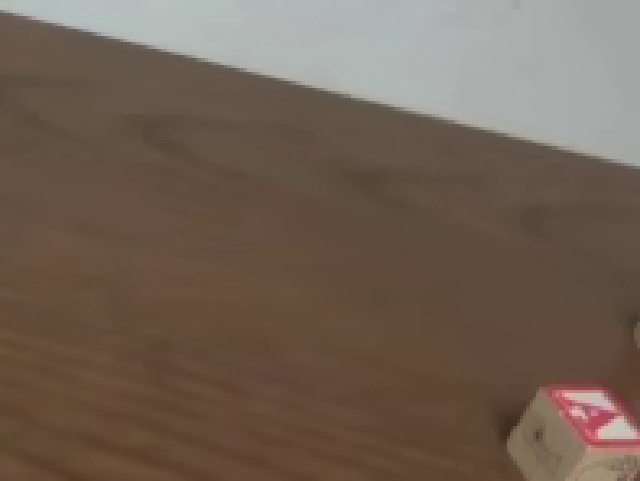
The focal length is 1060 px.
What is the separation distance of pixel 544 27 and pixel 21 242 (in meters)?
0.351

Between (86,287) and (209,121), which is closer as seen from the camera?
(86,287)

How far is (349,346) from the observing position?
432 millimetres

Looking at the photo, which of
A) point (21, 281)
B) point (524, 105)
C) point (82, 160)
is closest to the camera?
point (21, 281)

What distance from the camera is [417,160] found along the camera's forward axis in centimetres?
59.7

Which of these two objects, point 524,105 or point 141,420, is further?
point 524,105

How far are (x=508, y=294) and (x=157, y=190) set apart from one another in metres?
0.163

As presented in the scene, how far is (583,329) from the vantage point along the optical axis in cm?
50.9

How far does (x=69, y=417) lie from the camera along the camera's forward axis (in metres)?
0.339

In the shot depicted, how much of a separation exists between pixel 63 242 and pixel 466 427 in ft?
0.545

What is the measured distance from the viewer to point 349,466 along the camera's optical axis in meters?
0.374

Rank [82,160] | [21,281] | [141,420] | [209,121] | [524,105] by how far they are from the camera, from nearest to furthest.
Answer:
[141,420] → [21,281] → [82,160] → [209,121] → [524,105]

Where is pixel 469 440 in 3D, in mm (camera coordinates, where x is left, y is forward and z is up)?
(-50, 410, -71)

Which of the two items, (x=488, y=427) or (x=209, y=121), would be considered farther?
(x=209, y=121)

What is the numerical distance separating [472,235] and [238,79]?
0.157m

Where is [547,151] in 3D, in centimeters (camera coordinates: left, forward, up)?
(-12.7, 66.7, 5.3)

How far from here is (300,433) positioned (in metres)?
0.377

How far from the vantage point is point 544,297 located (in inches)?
20.41

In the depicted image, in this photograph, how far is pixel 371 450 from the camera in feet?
1.265

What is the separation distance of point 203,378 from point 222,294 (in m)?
0.054

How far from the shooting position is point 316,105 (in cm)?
61.0

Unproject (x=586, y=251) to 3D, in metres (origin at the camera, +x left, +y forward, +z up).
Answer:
(-0.127, 0.576, -0.005)

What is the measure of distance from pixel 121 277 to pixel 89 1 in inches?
9.10
